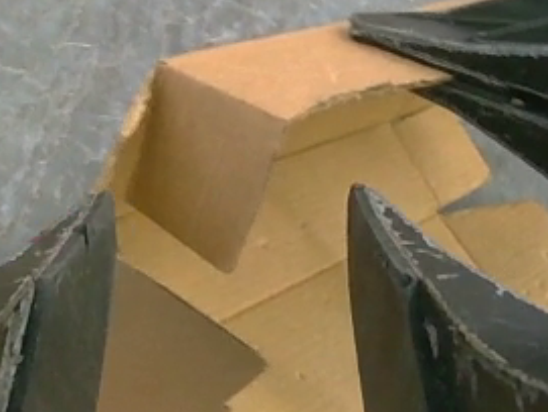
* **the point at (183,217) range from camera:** 193 mm
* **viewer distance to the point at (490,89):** 215 mm
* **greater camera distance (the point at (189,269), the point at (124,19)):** the point at (124,19)
